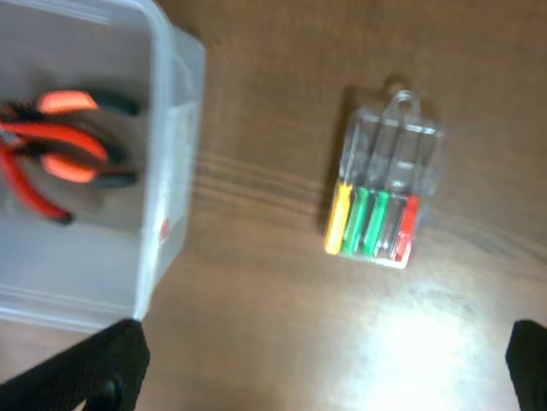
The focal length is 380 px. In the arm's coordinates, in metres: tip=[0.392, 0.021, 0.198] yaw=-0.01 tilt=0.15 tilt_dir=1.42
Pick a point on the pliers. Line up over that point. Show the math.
Pliers: at (13, 129)
Going straight down, the gripper lands at: (320, 173)
Offset right in the picture ≈ -0.216 m
Offset up in the picture ≈ 0.037 m
Picture right, in the arm's axes = (cos(yaw), sin(yaw)) = (cos(-0.01), sin(-0.01)) = (1.000, -0.010)
Picture up, in the arm's axes = (-sin(yaw), cos(yaw)) = (0.010, 1.000)
Move = offset right · picture right + offset up · picture up = -0.216 · (1.000, -0.010) + 0.037 · (0.010, 1.000) = (-0.216, 0.039) m
Goal = tip + move = (0.392, 0.021) + (-0.216, 0.039) = (0.176, 0.060) m
Length of the move = √((-0.216)² + 0.039²) = 0.219 m
Lined up to begin with (within 0.02 m)? 0.219 ≥ 0.02, so no
